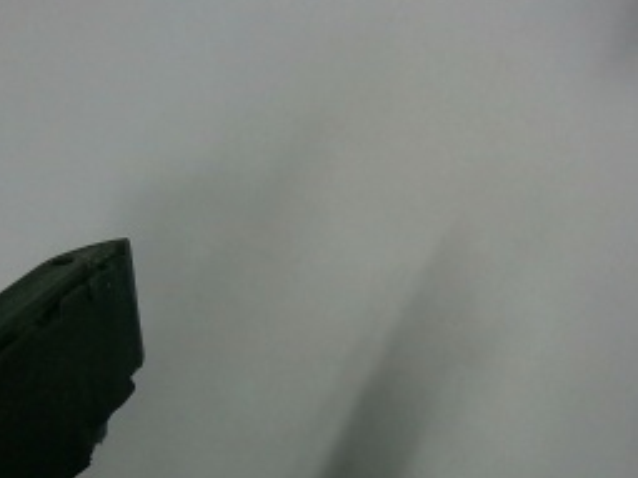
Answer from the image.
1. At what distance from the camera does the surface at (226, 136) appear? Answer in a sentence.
Measured from the camera, the surface at (226, 136) is 205 mm away.
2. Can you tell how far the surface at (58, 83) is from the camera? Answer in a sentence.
Seen from the camera, the surface at (58, 83) lies at a depth of 210 mm.
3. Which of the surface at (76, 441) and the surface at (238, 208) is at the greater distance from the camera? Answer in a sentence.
From the camera's viewpoint, the farther of the surface at (76, 441) and the surface at (238, 208) is the surface at (238, 208).
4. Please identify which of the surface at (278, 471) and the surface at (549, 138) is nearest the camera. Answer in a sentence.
In the depth comparison of the surface at (278, 471) and the surface at (549, 138), the closer one is the surface at (278, 471).
